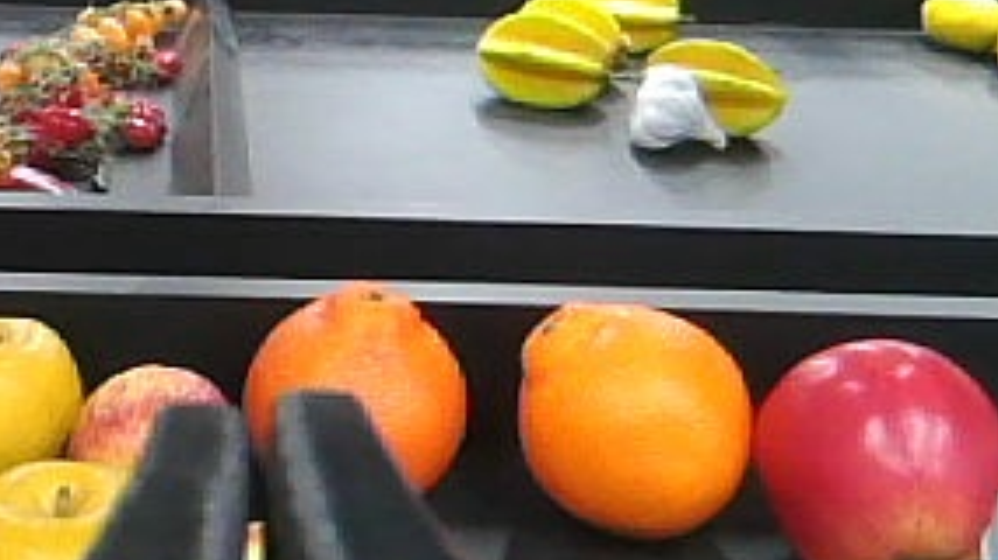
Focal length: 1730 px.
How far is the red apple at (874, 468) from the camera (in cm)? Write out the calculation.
Real size ≈ 8.9 cm
Opposite edges: (775, 514), (995, 414)
Size in pixels = sqrt((995 - 775)^2 + (514 - 414)^2) = 242 px
Depth = focal length * real size / size in pixels = 1730 * 8.9 / 242 = 63.6 cm
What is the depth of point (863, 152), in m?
1.221
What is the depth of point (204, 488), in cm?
10.0
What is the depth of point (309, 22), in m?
1.529
